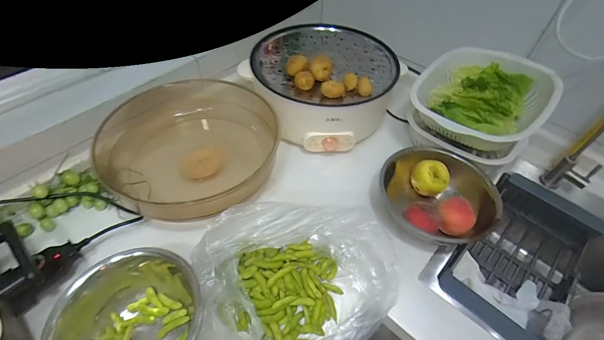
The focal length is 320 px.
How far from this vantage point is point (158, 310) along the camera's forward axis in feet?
1.665

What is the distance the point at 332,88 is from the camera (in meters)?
0.642

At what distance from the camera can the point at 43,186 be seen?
58.2cm

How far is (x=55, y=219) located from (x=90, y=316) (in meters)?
0.240

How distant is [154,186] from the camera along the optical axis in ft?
2.200

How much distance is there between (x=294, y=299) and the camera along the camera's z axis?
50.9 centimetres

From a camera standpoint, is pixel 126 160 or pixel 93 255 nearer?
pixel 93 255

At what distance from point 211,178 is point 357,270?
390 mm

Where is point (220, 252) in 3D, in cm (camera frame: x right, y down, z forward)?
(-12.8, 12.8, 49.3)

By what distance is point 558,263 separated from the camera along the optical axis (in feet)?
2.480

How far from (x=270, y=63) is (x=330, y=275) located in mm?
478

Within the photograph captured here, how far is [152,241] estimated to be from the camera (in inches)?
24.17

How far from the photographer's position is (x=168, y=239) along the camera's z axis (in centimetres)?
62.6

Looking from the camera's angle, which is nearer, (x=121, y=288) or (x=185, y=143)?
(x=121, y=288)

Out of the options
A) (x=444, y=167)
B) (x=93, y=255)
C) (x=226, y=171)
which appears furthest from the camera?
(x=226, y=171)

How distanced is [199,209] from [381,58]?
21.32 inches

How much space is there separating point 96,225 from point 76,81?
328mm

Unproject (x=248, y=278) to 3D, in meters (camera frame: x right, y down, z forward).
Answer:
(-0.089, 0.180, 0.524)

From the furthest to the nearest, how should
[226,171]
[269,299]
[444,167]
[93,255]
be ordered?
[226,171]
[444,167]
[93,255]
[269,299]

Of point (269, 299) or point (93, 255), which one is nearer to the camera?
point (269, 299)

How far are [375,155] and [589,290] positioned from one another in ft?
1.959

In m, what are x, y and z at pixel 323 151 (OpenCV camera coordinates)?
(0.050, -0.043, 0.724)

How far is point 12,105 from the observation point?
64.3 centimetres
